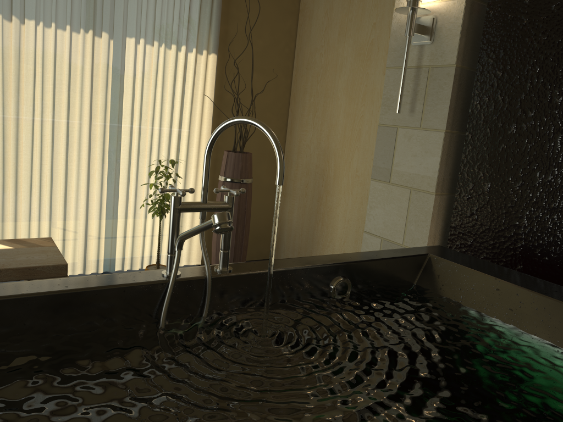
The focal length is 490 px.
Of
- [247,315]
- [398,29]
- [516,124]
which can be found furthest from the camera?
[398,29]

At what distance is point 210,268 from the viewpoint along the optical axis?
1.45m

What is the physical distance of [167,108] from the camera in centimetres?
346

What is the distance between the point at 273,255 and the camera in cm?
127

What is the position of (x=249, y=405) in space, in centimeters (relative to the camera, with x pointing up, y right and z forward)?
(-41, -6, 98)

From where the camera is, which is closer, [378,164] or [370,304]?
[370,304]

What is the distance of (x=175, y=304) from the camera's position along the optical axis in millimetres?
1349

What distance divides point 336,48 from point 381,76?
0.54 m

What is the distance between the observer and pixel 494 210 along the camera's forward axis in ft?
7.10

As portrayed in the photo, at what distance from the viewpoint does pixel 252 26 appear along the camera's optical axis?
12.2 ft

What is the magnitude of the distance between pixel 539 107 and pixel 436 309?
0.98 metres

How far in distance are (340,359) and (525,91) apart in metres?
1.47

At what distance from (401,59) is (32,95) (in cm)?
220

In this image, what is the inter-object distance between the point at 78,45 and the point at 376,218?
2.12 m

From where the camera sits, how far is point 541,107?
1.99 metres

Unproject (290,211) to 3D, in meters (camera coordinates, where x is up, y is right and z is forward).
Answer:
(-0.06, 0.08, 4.04)

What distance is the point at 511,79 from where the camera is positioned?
209cm

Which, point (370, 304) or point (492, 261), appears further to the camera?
point (492, 261)

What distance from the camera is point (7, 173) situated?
2.98 m

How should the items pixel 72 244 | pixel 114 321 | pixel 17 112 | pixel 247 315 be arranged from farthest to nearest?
pixel 72 244
pixel 17 112
pixel 247 315
pixel 114 321

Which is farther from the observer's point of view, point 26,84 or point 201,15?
point 201,15

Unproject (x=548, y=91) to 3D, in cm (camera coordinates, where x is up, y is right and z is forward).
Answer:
(45, 107, 196)

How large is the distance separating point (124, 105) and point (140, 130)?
0.20 metres
